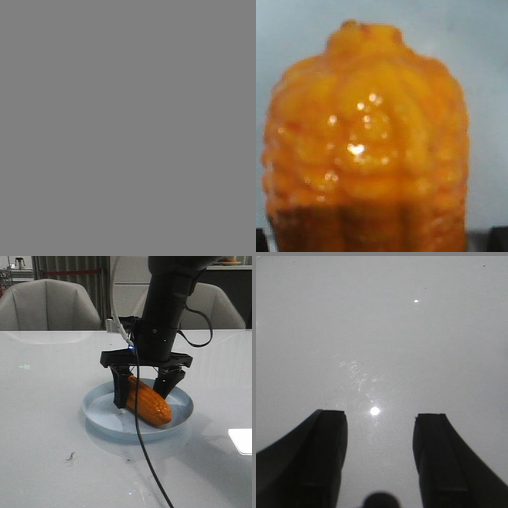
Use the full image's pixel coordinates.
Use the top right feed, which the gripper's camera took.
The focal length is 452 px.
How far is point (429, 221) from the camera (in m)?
0.095
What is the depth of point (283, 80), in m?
0.099
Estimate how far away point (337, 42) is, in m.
0.097
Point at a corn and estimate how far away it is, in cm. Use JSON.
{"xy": [365, 206], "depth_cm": 9.1}
